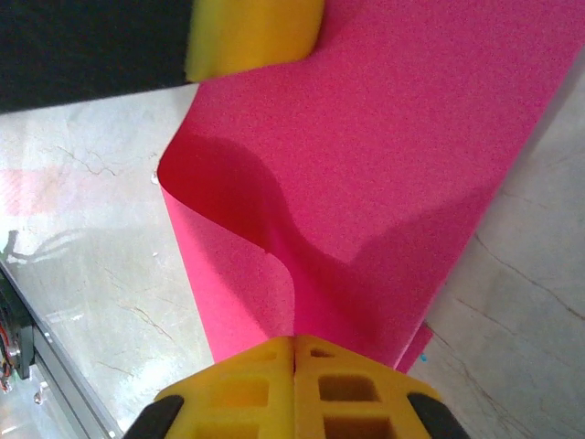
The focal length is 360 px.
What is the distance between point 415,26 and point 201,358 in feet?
0.44

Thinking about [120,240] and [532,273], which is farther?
[120,240]

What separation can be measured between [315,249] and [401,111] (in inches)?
1.59

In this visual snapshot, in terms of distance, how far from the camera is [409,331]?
0.08 m

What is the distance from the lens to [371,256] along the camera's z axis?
0.09 m

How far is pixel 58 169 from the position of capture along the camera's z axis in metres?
0.22

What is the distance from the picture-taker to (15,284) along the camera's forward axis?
0.34m

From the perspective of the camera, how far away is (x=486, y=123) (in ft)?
0.22

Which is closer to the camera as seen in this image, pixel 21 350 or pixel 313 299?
pixel 313 299

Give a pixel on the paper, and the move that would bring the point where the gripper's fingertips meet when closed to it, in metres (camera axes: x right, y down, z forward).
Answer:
(411, 137), offset (0.025, -0.053, -0.017)

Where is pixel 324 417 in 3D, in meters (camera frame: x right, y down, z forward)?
(0.006, 0.032, 0.057)

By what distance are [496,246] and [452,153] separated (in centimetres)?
2.0

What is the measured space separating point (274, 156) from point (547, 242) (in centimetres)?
6.6

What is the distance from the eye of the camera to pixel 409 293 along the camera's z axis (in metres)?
0.08

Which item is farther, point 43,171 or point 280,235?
point 43,171

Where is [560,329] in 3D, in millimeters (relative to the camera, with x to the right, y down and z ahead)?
(50, 20, 65)

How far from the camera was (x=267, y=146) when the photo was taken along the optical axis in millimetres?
102

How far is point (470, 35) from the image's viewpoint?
2.58 inches
